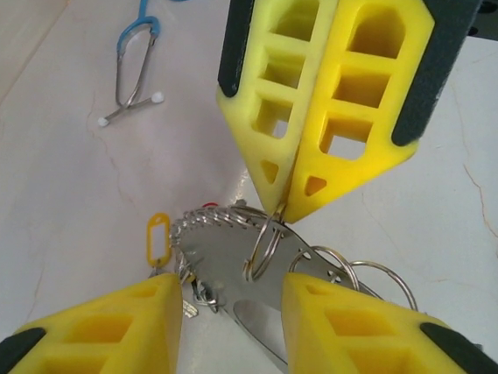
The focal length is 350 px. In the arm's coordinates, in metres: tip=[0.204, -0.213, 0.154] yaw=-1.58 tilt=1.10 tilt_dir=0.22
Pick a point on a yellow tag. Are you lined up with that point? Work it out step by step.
Yellow tag: pixel (157, 238)
Spot straight below the gripper: (330, 347)
Error right in the image ≈ -0.126 m
Error up in the image ≈ 0.087 m
Image right, in the arm's axes = (cos(yaw), sin(yaw)) = (cos(-1.58), sin(-1.58)) = (-0.009, -1.000)
Image up, in the arm's axes = (-sin(yaw), cos(yaw)) = (1.000, -0.009)
Move = error right × image right + error up × image up = -0.126 × (-0.009, -1.000) + 0.087 × (1.000, -0.009) = (0.088, 0.125) m
New position = tip + move = (0.204, -0.213) + (0.088, 0.125) = (0.292, -0.088) m
Length of the move = √(0.088² + 0.125²) = 0.153 m
Lined up (within 0.02 m)? 0.153 ≥ 0.02, so no
